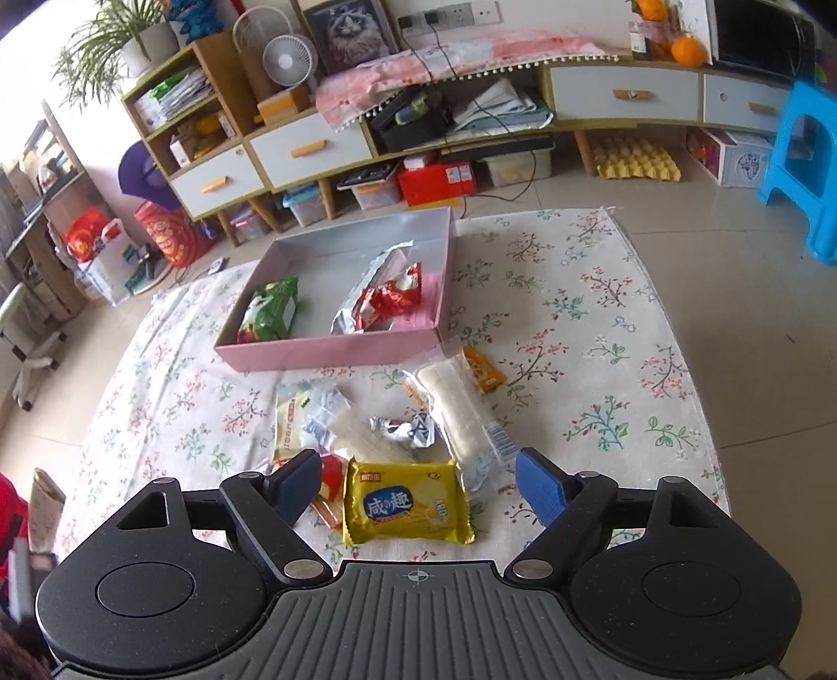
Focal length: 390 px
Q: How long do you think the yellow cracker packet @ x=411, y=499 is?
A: 8.2 cm
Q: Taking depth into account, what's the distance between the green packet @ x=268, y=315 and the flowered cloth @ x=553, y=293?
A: 29.0 cm
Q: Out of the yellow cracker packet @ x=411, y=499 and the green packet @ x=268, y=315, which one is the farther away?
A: the green packet
